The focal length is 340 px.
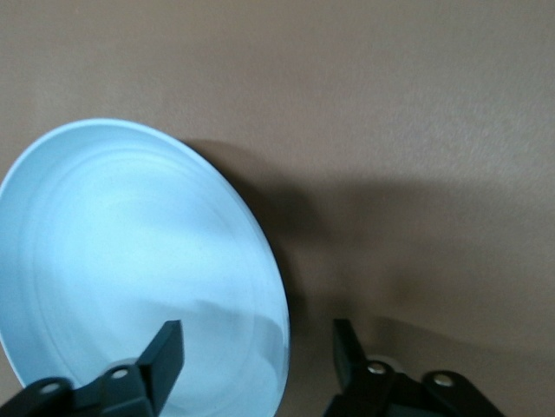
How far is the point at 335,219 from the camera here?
0.162 metres

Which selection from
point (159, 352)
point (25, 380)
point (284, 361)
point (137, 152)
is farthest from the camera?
point (25, 380)

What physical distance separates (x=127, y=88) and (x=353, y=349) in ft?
0.602

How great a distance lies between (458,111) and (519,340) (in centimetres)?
9.9

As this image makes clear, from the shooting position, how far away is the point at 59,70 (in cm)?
21.2

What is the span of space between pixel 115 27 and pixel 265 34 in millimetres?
96

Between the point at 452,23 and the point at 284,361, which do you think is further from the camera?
the point at 284,361

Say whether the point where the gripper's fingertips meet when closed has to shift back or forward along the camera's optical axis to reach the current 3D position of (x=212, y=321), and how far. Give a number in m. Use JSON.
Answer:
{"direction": "forward", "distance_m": 0.023}

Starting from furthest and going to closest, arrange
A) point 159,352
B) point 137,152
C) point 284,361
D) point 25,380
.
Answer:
point 25,380 > point 137,152 > point 284,361 > point 159,352

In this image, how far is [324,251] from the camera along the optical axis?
0.165 meters

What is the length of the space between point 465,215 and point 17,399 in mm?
170

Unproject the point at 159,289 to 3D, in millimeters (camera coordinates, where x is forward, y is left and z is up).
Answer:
(197, 70, -47)

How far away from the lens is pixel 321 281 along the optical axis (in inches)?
6.56

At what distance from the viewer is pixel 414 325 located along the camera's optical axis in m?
0.154

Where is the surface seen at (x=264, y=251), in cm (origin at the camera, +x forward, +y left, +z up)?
(16.7, 0.8, -2.1)

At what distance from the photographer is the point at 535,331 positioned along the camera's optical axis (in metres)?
0.137

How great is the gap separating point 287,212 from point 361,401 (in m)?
0.097

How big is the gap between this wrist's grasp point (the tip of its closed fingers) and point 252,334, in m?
0.016

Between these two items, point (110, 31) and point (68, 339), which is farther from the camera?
point (68, 339)

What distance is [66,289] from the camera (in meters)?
0.215

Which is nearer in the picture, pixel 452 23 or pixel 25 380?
pixel 452 23

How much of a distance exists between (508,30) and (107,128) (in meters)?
0.186

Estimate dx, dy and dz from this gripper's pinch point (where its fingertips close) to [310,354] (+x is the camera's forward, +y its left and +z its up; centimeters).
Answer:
(0.8, -2.6, -1.5)

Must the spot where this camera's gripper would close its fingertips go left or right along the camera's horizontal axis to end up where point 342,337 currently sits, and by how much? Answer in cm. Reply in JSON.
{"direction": "right", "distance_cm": 3.6}

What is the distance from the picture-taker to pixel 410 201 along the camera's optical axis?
14.9 centimetres

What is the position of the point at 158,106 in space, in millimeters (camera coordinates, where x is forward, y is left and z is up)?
(189, 69, 58)

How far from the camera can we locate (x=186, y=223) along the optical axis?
18.5 cm
